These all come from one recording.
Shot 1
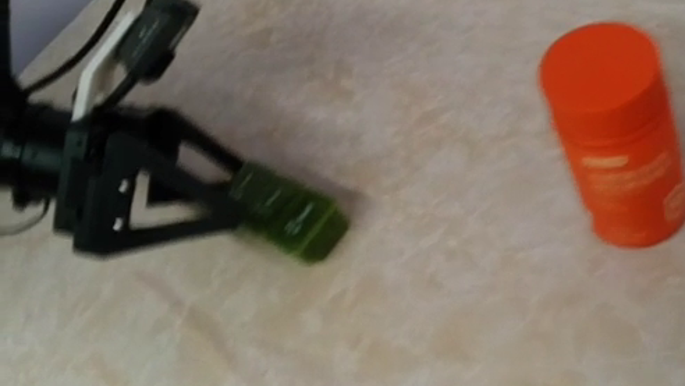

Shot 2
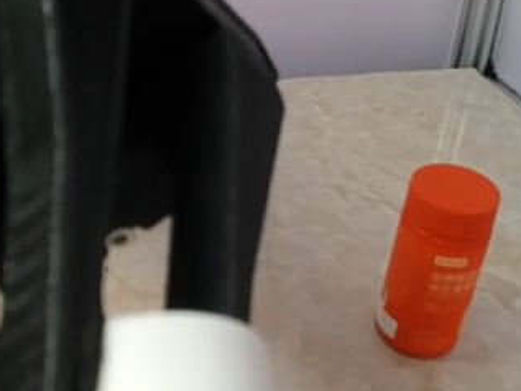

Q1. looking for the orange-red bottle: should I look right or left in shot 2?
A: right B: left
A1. A

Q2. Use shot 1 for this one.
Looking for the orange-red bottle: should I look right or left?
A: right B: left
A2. A

